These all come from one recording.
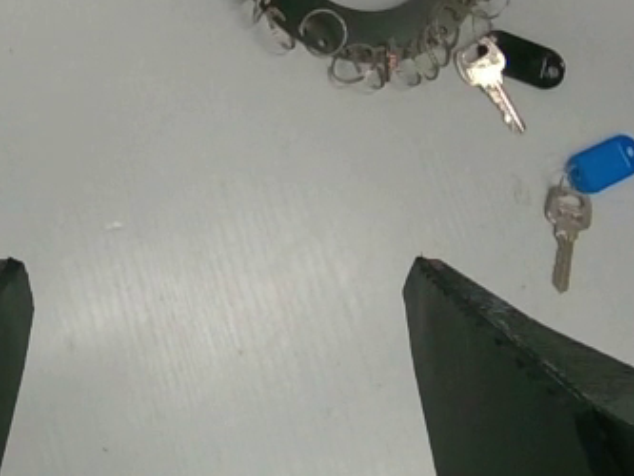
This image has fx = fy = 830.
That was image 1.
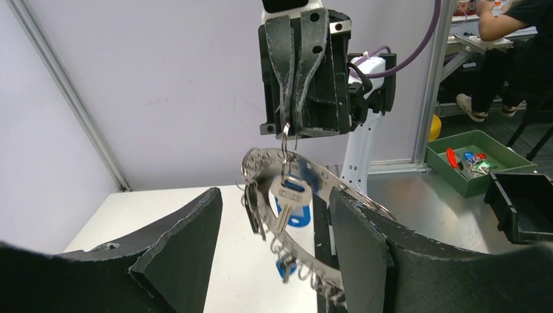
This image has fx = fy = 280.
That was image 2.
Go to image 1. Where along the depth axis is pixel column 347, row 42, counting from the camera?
The camera is 403 mm from pixel column 347, row 42.
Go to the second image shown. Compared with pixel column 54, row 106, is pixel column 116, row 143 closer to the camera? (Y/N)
N
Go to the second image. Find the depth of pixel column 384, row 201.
I'd say 766 mm.
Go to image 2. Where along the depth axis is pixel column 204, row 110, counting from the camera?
Approximately 827 mm.
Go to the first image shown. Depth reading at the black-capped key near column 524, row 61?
431 mm or so.
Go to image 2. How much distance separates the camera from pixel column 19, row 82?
Roughly 683 mm from the viewpoint.
